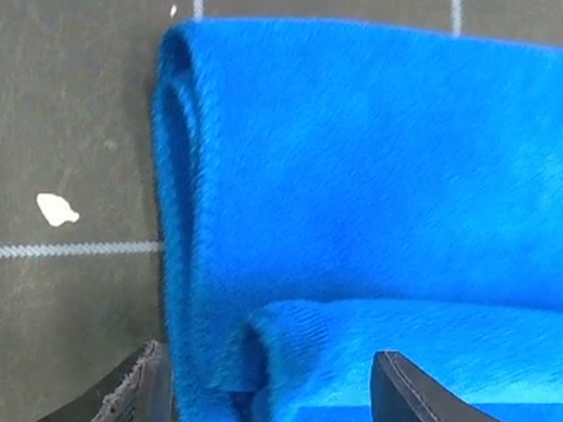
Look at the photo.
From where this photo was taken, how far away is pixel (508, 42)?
Depth: 0.25 metres.
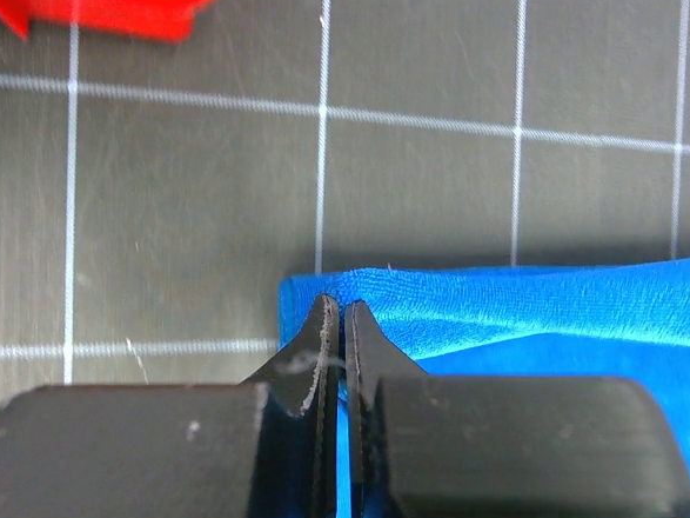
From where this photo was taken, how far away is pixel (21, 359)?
Depth: 0.19 metres.
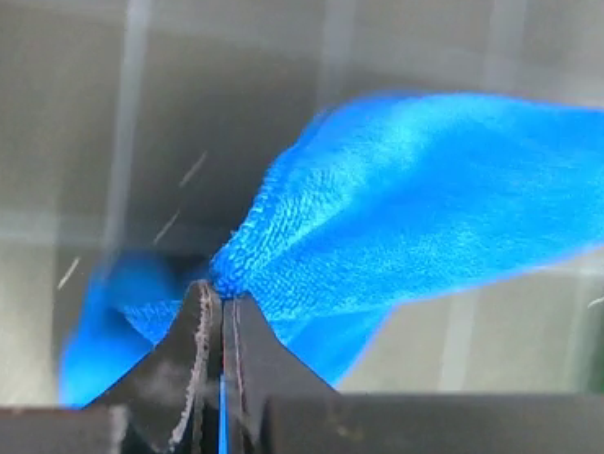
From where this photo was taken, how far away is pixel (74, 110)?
Depth: 0.29 metres.
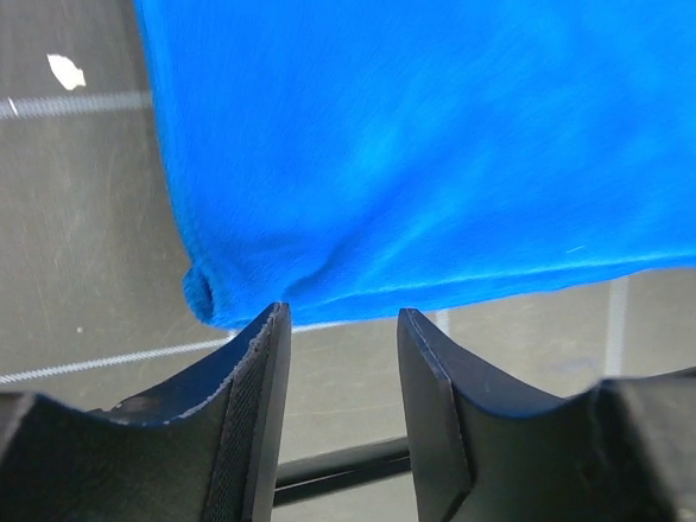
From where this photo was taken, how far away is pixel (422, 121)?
Depth: 0.20 metres.
